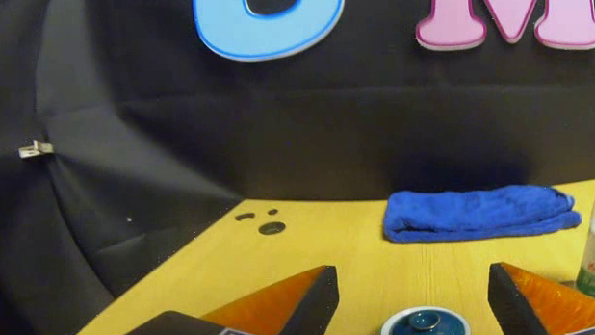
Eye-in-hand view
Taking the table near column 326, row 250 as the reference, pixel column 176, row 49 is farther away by 7.5 centimeters.
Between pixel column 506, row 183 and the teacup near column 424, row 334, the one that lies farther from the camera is pixel column 506, row 183.
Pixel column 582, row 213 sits 35.1 centimeters from the camera.
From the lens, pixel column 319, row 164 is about 60.5 centimeters away.
